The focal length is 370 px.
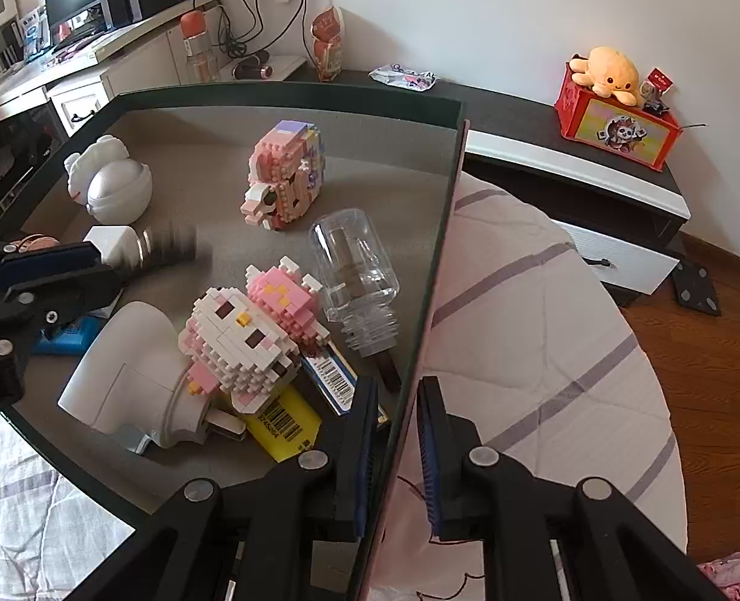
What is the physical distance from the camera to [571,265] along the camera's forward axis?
190 mm

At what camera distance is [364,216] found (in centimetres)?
14.4

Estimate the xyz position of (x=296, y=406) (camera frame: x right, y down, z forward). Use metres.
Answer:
(-0.028, 0.040, 0.136)

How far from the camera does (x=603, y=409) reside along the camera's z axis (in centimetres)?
14.4

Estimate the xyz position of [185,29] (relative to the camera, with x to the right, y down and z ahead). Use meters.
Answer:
(-0.512, -0.720, 0.715)

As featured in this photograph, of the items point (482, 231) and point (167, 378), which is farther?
point (482, 231)

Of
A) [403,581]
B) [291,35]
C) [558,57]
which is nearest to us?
[403,581]

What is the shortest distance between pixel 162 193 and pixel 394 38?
1.008m

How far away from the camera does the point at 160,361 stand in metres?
0.120

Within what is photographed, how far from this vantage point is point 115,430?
0.332 ft

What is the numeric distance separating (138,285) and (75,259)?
0.054m

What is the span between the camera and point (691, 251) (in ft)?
3.663

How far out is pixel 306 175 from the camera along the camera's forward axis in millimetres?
186

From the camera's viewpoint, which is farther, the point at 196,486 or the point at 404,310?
the point at 404,310

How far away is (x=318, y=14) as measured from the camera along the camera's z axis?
0.886 meters

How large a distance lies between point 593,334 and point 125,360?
209 mm

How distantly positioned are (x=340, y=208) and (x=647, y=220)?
1.001 m

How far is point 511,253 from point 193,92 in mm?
242

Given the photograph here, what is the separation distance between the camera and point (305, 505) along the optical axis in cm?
6.6

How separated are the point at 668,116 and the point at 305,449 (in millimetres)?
1159

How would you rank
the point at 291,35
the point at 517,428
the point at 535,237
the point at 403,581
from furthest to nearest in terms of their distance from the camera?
1. the point at 291,35
2. the point at 535,237
3. the point at 517,428
4. the point at 403,581

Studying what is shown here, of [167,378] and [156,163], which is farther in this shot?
[156,163]

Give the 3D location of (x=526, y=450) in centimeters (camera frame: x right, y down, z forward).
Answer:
(6.4, 6.3, 13.7)
